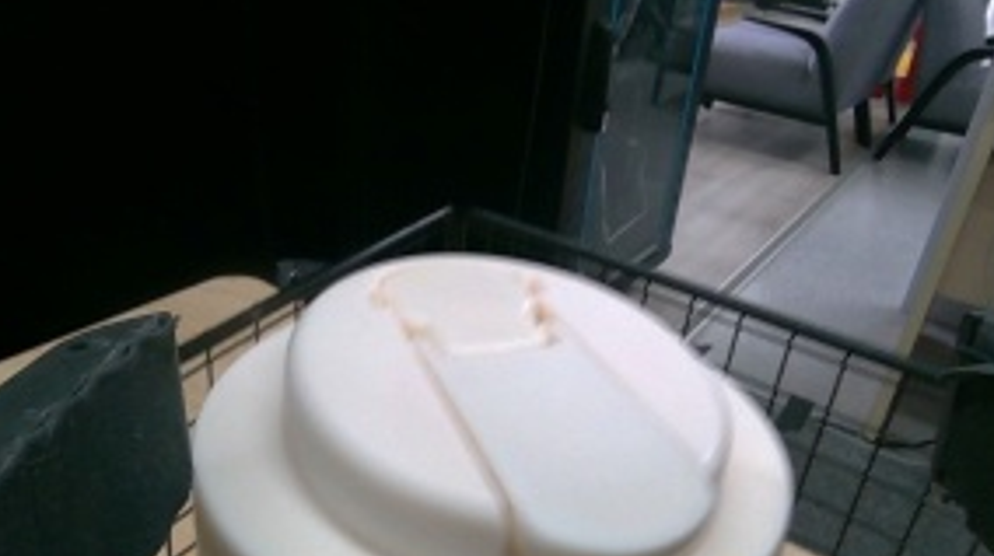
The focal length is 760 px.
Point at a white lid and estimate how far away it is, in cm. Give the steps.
Position in the image: (509, 417)
Opposite edges: (287, 388), (722, 461)
Span in pixels = sqrt((722 - 287)**2 + (461 - 388)**2) = 441 px
Actual span ~ 5.6 cm
Distance = focal length * actual span / span in pixels = 760 * 5.6 / 441 = 9.7 cm
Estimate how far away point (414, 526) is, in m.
0.08
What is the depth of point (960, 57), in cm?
296.0
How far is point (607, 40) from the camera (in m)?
1.30
